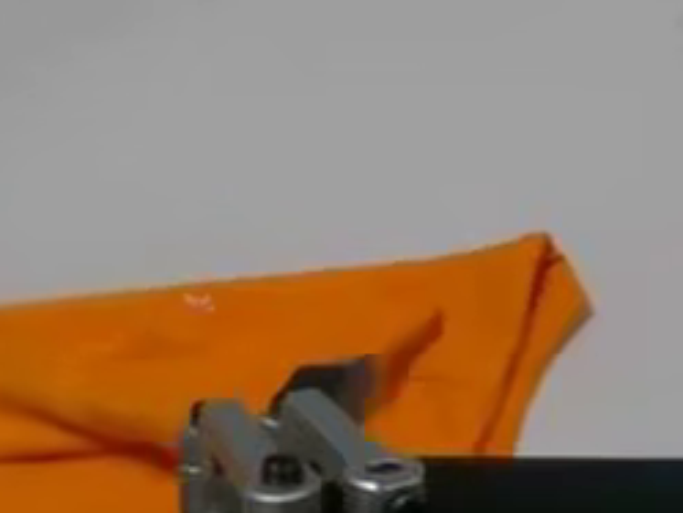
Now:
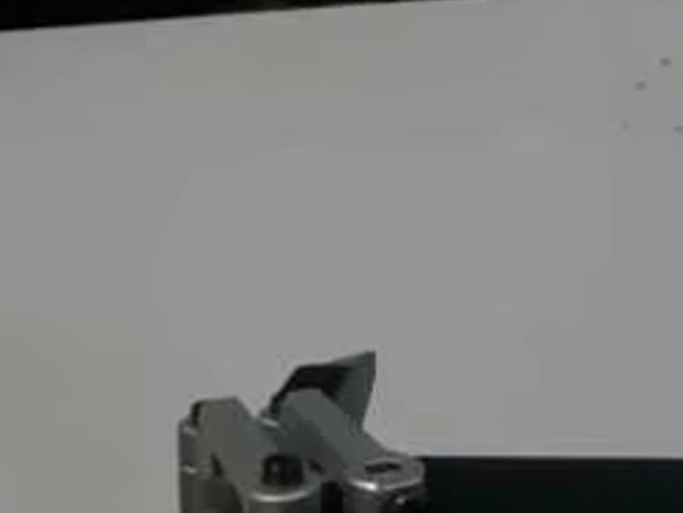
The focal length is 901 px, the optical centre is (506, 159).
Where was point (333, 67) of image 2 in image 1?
[389, 1]
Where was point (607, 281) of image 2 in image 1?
[674, 235]
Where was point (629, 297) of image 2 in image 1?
out of view
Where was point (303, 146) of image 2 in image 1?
[360, 86]
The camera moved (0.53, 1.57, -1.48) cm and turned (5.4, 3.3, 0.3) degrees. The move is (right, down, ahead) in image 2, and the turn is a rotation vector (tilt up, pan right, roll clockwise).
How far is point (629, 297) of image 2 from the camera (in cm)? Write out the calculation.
Same point in image 1: out of view, so can't triangulate
Depth by eye ~ 40.0 cm
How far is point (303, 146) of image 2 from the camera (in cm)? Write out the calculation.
Same point in image 1: (360, 86)
Lens distortion: small
Corrected for the turn = (360, 86) rotated by (-5.4, -3.3, -0.3) degrees = (307, 172)
Parallax in y = 172 - 146 = 26 px
Pixels from centre = 172 - 159 = 13 px
Depth = (focal length * move down - pixels from centre * move ahead) / parallax = (901 * 1.57 - 13 * (-1.48)) / 26 = (1414.57 - (-19.24)) / 26 = 1433.81 / 26 = 55.1 cm
